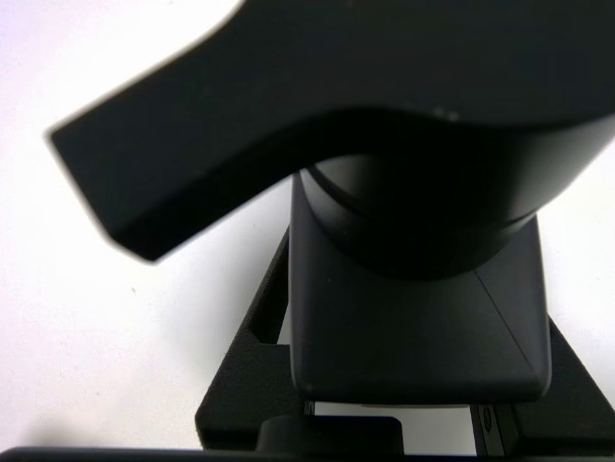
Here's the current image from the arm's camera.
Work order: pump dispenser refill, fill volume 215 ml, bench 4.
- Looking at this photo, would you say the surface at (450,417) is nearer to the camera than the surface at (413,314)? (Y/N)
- N
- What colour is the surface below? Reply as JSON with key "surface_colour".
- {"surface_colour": "white"}
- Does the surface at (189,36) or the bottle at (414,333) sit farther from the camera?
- The surface at (189,36)
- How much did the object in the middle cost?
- I can't tell its price from the photo.
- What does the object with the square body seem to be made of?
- It seems to be made of smooth plastic.
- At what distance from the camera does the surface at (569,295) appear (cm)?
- Roughly 15.9cm
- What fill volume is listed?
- The listed fill volume is 215 ml.
